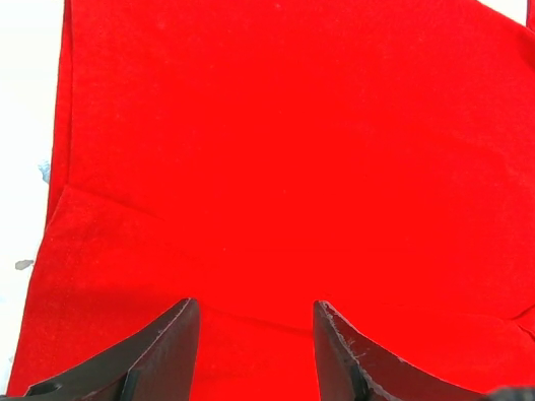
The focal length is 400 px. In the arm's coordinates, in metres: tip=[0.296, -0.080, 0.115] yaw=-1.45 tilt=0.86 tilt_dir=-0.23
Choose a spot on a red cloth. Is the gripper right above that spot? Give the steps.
Red cloth: pixel (379, 156)
Where the gripper would land: (198, 272)
Offset right in the image ≈ 0.134 m
Offset up in the image ≈ 0.080 m
Image right, in the arm's axes = (cos(yaw), sin(yaw)) = (cos(-1.45), sin(-1.45)) = (0.121, -0.993)
Image up, in the arm's axes = (-sin(yaw), cos(yaw)) = (0.993, 0.121)
Move = offset right × image right + offset up × image up = 0.134 × (0.121, -0.993) + 0.080 × (0.993, 0.121) = (0.096, -0.123) m
New position = tip + move = (0.296, -0.080) + (0.096, -0.123) = (0.392, -0.203) m
Distance to move = √(0.096² + (-0.123)²) = 0.156 m
Lined up (within 0.02 m)? 0.156 ≥ 0.02, so no
